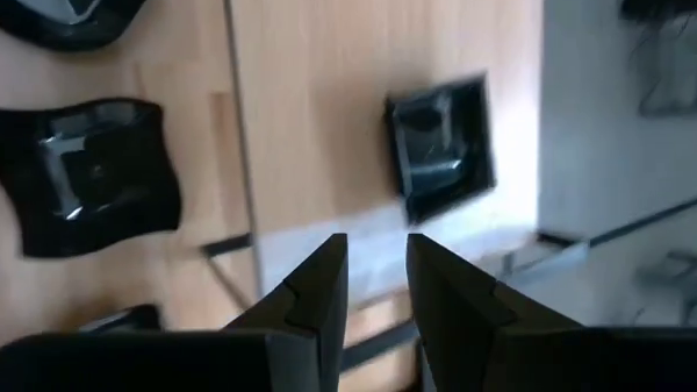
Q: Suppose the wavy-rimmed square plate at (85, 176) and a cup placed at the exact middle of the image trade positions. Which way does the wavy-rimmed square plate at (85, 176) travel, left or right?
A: right
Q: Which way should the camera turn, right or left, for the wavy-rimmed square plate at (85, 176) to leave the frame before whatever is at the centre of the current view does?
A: right
